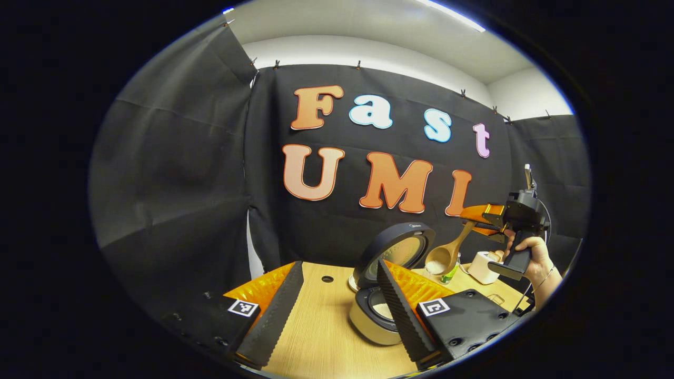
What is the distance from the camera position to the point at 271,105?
2.765ft

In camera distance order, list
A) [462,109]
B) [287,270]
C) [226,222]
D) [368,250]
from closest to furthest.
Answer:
[287,270]
[368,250]
[226,222]
[462,109]

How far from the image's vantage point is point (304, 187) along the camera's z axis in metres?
0.881

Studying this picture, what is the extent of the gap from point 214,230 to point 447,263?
82.8 centimetres

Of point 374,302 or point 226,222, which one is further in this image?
point 226,222

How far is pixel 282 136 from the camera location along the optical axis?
847 mm

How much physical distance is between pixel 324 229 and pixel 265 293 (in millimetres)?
832

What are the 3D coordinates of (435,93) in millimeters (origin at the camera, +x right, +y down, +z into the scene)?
(626, -705, 755)

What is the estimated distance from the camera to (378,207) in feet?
2.774

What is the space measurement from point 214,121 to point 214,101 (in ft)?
0.367

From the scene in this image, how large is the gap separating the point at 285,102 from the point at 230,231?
856 mm

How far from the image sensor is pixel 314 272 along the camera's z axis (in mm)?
763

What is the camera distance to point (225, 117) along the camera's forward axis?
0.610 meters

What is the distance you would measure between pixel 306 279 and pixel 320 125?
87.6cm

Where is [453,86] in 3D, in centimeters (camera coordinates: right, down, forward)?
(83.9, -85.9, 75.8)

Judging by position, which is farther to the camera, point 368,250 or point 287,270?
point 368,250

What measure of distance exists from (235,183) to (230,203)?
12.7cm

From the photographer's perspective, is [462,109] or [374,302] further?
[462,109]

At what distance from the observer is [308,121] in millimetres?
819

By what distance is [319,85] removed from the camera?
0.792 metres

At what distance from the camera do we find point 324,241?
3.015ft

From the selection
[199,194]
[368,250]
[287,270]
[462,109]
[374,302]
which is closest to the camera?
[287,270]

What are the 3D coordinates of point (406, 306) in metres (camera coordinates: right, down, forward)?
(0.041, 0.078, 0.071)
